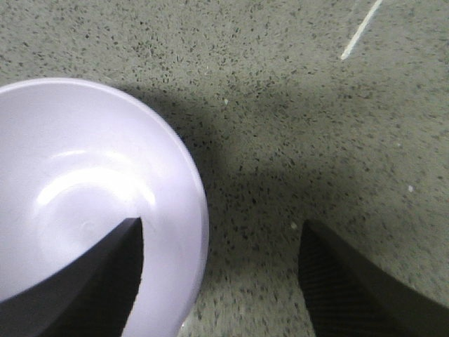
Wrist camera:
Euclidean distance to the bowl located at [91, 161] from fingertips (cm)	10.9
